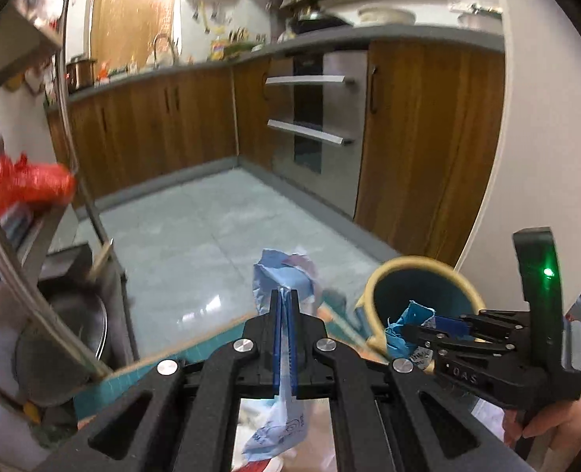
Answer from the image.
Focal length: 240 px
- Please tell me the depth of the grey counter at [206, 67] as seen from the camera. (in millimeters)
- About 1163 mm.
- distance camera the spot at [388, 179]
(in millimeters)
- Around 688 mm.
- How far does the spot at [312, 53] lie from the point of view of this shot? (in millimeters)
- It's about 711 mm away.
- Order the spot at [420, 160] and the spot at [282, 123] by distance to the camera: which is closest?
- The spot at [420, 160] is the nearer one.
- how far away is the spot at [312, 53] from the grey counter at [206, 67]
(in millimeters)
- It's about 832 mm.
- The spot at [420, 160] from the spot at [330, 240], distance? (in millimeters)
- The distance is about 499 mm.
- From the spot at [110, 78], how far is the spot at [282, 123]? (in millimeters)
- It comes to 1505 mm.
